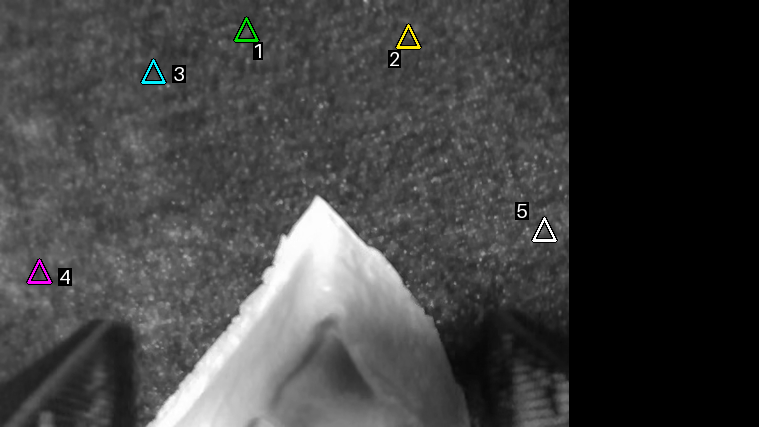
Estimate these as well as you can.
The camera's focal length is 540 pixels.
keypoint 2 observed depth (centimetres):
10.9
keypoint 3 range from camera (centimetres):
11.6
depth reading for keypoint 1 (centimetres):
11.2
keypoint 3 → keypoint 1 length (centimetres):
2.2
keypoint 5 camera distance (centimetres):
11.4
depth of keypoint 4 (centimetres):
12.8
